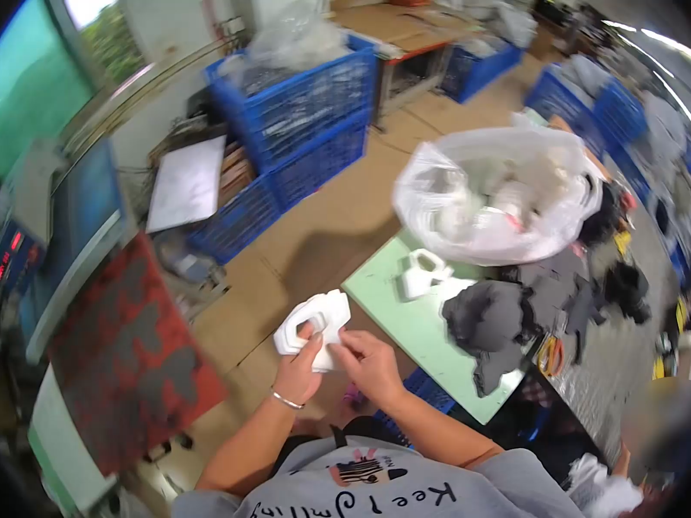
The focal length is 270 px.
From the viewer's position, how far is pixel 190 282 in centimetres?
124.5

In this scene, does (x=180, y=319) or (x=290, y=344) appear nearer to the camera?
(x=290, y=344)

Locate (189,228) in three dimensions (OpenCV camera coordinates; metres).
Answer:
(-0.694, -0.131, 1.028)

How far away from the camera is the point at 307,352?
36.3 cm

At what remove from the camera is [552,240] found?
19.38 inches

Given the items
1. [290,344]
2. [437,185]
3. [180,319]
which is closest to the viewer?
[290,344]

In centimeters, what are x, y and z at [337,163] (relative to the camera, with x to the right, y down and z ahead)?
(-4.9, -56.3, 148.8)

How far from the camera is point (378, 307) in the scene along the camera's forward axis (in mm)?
605

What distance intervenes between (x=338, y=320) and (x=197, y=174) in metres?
1.01

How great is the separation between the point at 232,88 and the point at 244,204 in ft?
1.84

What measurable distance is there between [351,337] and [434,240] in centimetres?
33.7

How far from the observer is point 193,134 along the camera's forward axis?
3.362 ft

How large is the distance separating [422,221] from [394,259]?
11.4 cm

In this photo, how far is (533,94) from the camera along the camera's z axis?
1.86 metres

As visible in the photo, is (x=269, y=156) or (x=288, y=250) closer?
(x=269, y=156)

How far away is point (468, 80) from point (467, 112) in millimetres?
358

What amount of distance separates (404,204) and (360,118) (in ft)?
3.05

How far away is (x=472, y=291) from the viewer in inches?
22.82

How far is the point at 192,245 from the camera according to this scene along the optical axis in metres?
1.11

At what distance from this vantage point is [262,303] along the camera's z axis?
135.9cm

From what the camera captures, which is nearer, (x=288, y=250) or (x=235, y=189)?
(x=235, y=189)

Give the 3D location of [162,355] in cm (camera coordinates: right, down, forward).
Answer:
(-42.0, 22.7, 47.6)

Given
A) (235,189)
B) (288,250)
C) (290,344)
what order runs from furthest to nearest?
(288,250) > (235,189) > (290,344)
